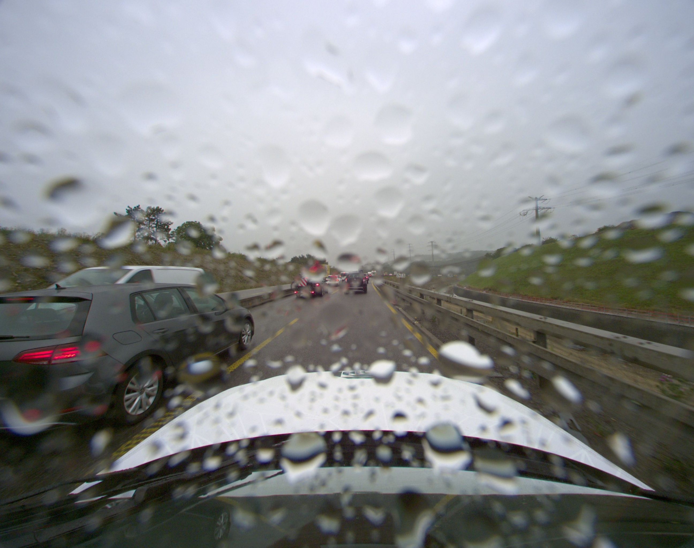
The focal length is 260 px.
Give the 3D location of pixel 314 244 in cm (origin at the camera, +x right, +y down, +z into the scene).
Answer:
(-236, -172, 1619)

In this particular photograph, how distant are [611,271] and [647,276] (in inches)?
410

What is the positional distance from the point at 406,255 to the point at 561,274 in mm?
83693

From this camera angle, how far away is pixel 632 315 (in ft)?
135

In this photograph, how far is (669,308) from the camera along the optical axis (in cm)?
3903

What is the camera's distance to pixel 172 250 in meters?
38.1

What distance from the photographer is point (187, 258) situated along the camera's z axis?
37403 mm

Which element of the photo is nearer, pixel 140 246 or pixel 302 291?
pixel 302 291

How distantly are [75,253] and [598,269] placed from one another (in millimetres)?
94167

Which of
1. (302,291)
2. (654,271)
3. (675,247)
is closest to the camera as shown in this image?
(302,291)

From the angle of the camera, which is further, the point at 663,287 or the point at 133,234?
the point at 133,234

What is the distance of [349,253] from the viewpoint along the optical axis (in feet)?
62.7

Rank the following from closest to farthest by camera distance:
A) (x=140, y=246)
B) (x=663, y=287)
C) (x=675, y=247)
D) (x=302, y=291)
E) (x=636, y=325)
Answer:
(x=302, y=291), (x=140, y=246), (x=636, y=325), (x=663, y=287), (x=675, y=247)

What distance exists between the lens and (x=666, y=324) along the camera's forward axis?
36293 millimetres

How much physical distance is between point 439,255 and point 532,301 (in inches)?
2737

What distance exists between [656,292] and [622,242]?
1504 inches

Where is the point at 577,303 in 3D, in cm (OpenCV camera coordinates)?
(4943, 677, 5691)

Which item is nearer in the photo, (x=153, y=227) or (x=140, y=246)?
(x=140, y=246)

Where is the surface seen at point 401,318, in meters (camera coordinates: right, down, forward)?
(1.62, 1.48, 8.51)

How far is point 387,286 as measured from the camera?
634 inches

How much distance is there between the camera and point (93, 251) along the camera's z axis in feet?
81.7

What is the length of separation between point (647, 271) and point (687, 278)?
8.96 metres

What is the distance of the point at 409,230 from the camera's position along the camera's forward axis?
1570 cm
